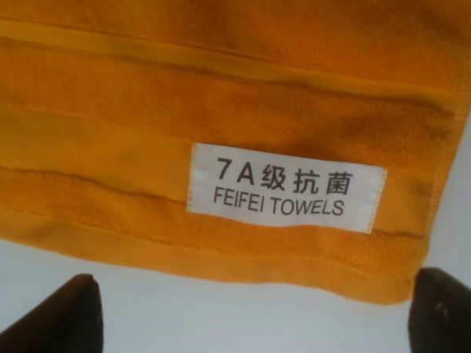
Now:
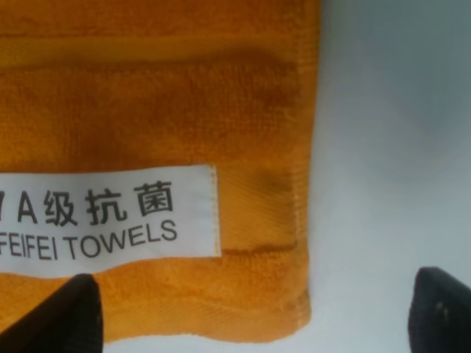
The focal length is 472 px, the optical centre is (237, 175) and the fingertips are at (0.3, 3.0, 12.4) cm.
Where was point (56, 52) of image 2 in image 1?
[291, 76]
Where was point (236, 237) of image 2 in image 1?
[385, 221]
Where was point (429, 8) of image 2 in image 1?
out of view
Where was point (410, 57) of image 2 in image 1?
out of view
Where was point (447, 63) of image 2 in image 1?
out of view
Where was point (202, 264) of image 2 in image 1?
[354, 237]
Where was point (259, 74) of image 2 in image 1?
[430, 115]
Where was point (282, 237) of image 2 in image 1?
[417, 228]
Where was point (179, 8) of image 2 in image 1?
[386, 64]
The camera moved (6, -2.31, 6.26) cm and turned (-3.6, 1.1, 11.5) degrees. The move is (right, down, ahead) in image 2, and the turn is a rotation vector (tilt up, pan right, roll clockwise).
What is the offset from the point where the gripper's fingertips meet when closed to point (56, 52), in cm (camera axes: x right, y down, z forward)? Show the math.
Same point in image 1: (291, 76)
Lens distortion: small
With the camera's turn undone = (291, 76) rotated by (3.6, -1.1, -11.5) degrees = (259, 37)
Shift in x = 259 - 56 = 203 px
Pixels from centre = 259 - 237 = 22 px
Depth = (focal length * move right - pixels from centre * move ahead) / shift = (472 * 6 - 22 * 6.26) / 203 = (2832 - 137.72) / 203 = 2694.28 / 203 = 13.3 cm
Right of the camera = (x - centre x) * depth / focal length = (56 - 237) * 13.3 / 472 = -5.1 cm
Down from the camera = (y - centre y) * depth / focal length = (52 - 175) * 13.3 / 472 = -3.5 cm
From the fingertips = (right, down, depth) - fingertips = (-5.1, -3.5, 13.3) - (0.3, 3.0, 12.4) = (-5.4, -6.5, 0.9) cm
Between the fingers? no
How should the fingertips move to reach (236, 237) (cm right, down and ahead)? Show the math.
Same point in image 1: (385, 221)
Lens distortion: small
With the camera's turn undone = (385, 221) rotated by (3.6, -1.1, -11.5) degrees = (378, 162)
Shift in x = 378 - 236 = 142 px
Pixels from centre = 378 - 237 = 141 px
Depth = (focal length * move right - pixels from centre * move ahead) / shift = (472 * 6 - 141 * 6.26) / 142 = (2832 - 882.66) / 142 = 1949.34 / 142 = 13.7 cm
Right of the camera = (x - centre x) * depth / focal length = (236 - 237) * 13.7 / 472 = 0.0 cm
Down from the camera = (y - centre y) * depth / focal length = (237 - 175) * 13.7 / 472 = 1.8 cm
From the fingertips = (right, down, depth) - fingertips = (0.0, 1.8, 13.7) - (0.3, 3.0, 12.4) = (-0.3, -1.2, 1.3) cm
Between the fingers? no
